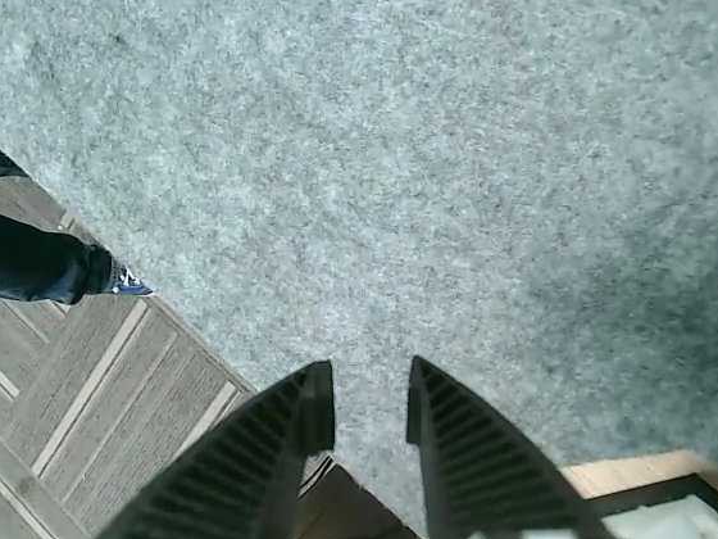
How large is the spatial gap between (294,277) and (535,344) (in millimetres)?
97

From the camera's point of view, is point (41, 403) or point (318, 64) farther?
point (41, 403)

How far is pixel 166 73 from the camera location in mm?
248

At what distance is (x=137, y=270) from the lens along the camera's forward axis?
0.26 m

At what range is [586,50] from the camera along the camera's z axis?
193 millimetres

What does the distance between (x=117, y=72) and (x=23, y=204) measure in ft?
3.52

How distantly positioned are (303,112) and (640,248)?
0.13m

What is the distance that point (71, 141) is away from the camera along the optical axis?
266 millimetres

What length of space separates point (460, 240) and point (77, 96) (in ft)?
0.60

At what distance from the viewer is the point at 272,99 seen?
0.23 meters

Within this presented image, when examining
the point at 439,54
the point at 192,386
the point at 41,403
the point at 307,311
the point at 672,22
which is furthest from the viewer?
the point at 41,403

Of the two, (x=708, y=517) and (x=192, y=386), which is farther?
(x=192, y=386)

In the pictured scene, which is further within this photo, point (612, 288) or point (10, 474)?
point (10, 474)

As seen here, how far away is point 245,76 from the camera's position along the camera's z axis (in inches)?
9.27

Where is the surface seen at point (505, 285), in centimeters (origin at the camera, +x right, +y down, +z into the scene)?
(5.3, 0.6, 20.7)

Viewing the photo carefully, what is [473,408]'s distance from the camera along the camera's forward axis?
0.11m

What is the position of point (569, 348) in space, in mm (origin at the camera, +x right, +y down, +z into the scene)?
(74, 28, 201)

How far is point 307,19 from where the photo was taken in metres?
0.23

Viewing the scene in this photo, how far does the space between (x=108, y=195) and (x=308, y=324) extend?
0.362 feet

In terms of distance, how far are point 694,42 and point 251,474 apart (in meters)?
0.18

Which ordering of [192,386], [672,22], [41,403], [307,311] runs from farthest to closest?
[41,403] → [192,386] → [307,311] → [672,22]

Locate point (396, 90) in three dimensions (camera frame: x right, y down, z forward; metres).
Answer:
(0.014, -0.066, 0.215)

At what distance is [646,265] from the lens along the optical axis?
192 millimetres
